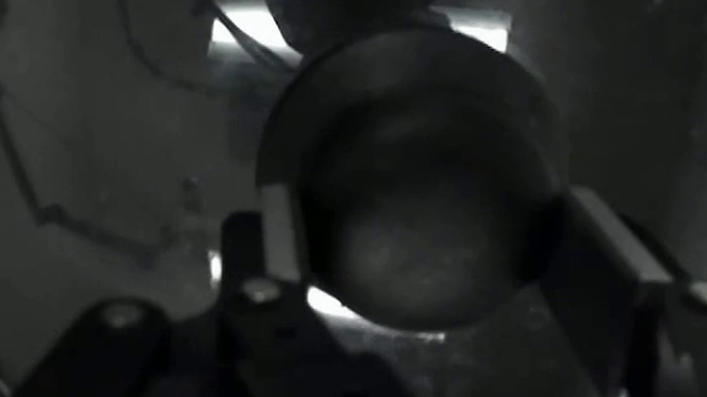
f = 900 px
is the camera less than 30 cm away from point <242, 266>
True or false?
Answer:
true
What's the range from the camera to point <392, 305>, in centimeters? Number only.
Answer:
16.1
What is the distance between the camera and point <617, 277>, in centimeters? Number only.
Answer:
14.6
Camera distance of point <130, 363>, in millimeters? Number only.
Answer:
108
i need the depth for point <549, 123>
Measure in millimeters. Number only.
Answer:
171
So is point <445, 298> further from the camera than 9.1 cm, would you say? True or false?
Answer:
true
